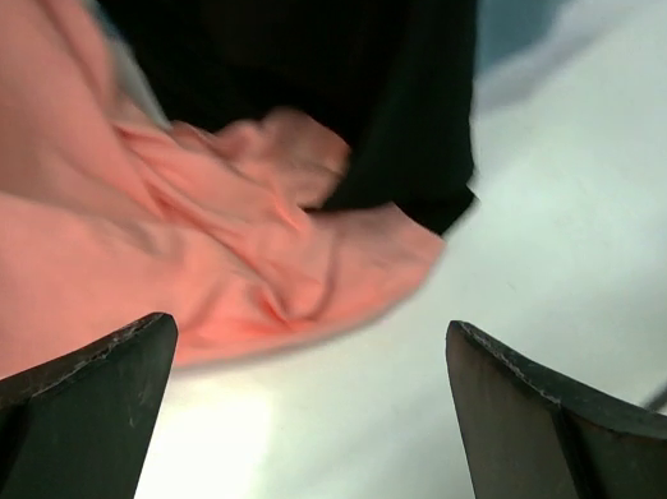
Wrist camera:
1. depth of the spot at pixel 93,111
(a) 15 inches (b) 28 inches (c) 106 inches (d) 55 inches
a
2. Which of the spot at pixel 428,179 and the spot at pixel 553,152 is at the greater distance from the camera?
(a) the spot at pixel 553,152 (b) the spot at pixel 428,179
a
3. Between the spot at pixel 173,370 and the spot at pixel 559,469, how far is it?
(a) 26 inches (b) 14 inches (c) 49 inches
b
